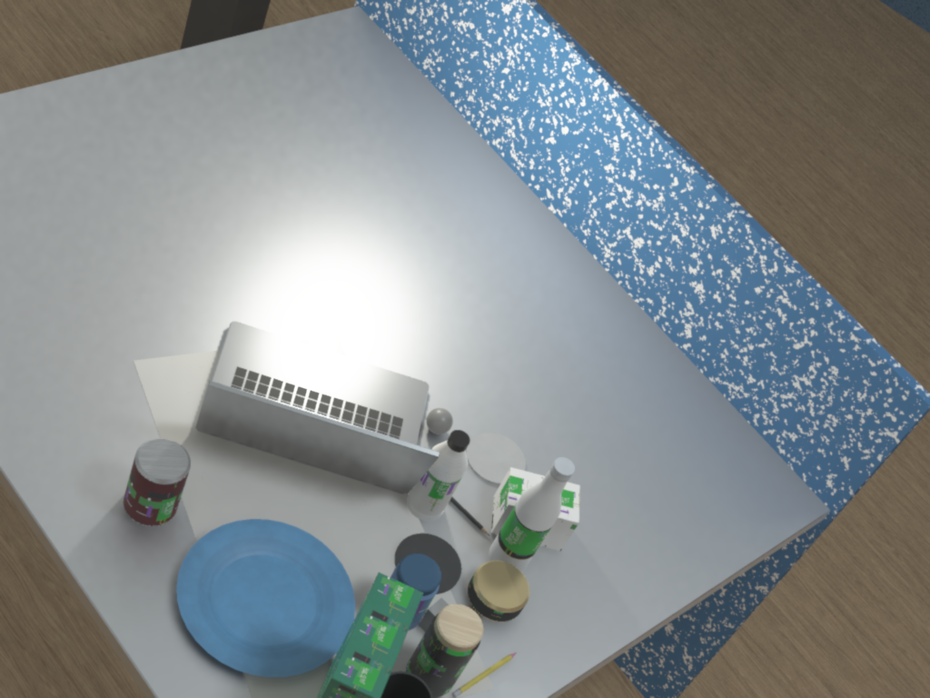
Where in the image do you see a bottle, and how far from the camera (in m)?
(440, 478), 2.163 m

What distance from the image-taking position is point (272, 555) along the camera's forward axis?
6.928 feet

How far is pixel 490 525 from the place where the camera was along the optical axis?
89.41 inches

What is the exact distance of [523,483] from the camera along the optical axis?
2241mm

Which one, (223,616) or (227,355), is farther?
(227,355)

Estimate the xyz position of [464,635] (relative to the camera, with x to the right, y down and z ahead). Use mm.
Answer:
(-1, 368, 1964)

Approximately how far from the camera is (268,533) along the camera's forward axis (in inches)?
83.64

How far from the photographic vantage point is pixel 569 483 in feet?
7.446

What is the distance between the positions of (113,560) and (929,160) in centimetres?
328.2

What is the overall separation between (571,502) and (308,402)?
420mm

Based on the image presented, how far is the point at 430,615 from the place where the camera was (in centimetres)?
209.0

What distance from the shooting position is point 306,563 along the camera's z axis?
6.945ft

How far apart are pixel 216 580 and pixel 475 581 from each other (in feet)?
1.190

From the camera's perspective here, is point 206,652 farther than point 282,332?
No

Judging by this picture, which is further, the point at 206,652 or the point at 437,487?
the point at 437,487

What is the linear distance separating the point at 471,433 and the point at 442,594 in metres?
0.305

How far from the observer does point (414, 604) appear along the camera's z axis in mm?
1872

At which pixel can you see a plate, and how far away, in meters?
(265,598), 2.065 meters

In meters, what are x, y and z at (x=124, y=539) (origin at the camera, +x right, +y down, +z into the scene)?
(-0.458, 0.256, 2.060)
